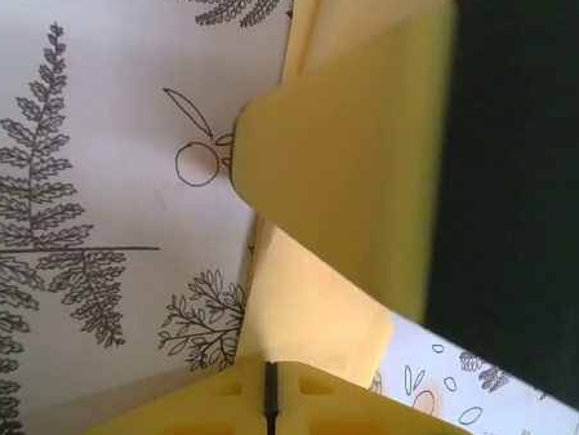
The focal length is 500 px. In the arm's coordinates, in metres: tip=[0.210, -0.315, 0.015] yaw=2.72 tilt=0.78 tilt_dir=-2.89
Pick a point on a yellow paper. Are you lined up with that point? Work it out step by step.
Yellow paper: at (319, 293)
Where the gripper would land if lowered straight down: (259, 379)
Error right in the picture: about 0.013 m
Error up in the picture: about 0.016 m
Picture right, in the arm's axes = (cos(yaw), sin(yaw)) = (cos(2.72), sin(2.72)) = (-0.912, 0.409)
Picture up, in the arm's axes = (-sin(yaw), cos(yaw)) = (-0.409, -0.912)
Move = error right * picture right + error up * picture up = 0.013 * (-0.912, 0.409) + 0.016 * (-0.409, -0.912) = (-0.018, -0.009) m
Goal = tip + move = (0.210, -0.315) + (-0.018, -0.009) = (0.192, -0.324) m
Distance to move = sqrt((-0.018)^2 + (-0.009)^2) = 0.02012 m
Lined up (within 0.02 m)? 0.02012 >= 0.02, so no
